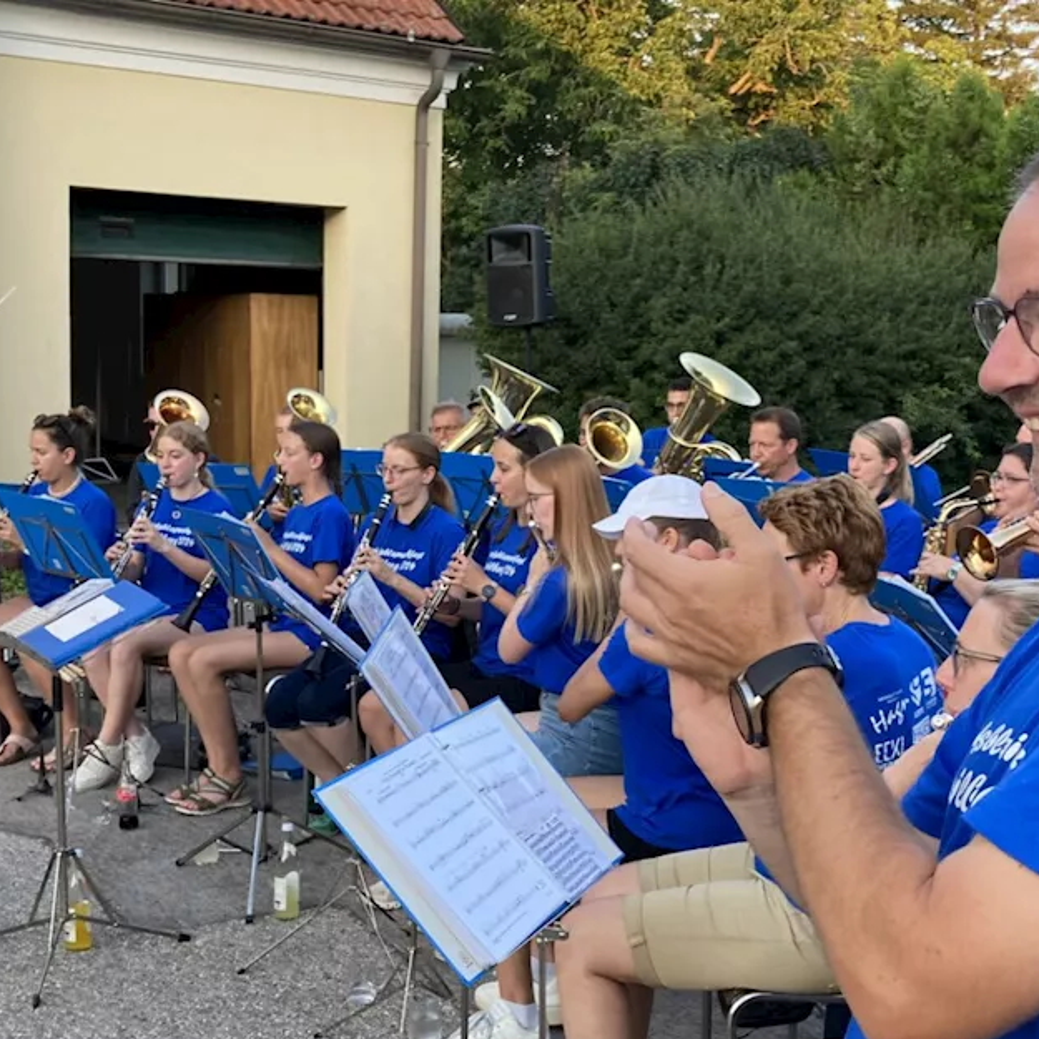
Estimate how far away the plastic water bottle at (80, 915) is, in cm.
503.9
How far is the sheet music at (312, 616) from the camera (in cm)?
445.3
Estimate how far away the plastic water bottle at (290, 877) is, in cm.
534.8
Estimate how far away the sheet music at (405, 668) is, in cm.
364.5
